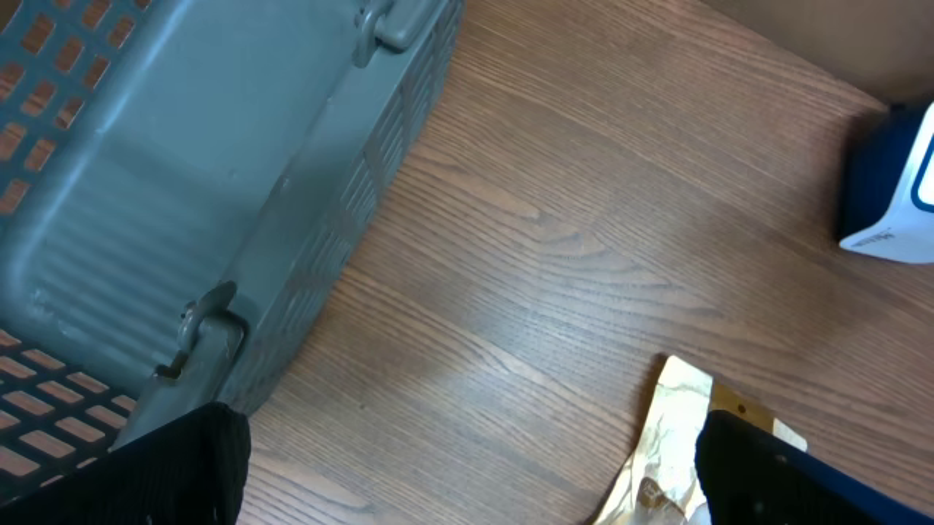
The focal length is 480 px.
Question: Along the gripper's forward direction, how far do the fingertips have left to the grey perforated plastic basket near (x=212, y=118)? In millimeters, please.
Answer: 342 mm

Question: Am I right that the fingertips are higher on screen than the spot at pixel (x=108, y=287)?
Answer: No

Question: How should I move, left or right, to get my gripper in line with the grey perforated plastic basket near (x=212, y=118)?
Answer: Left

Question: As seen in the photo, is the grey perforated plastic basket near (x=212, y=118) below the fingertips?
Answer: No

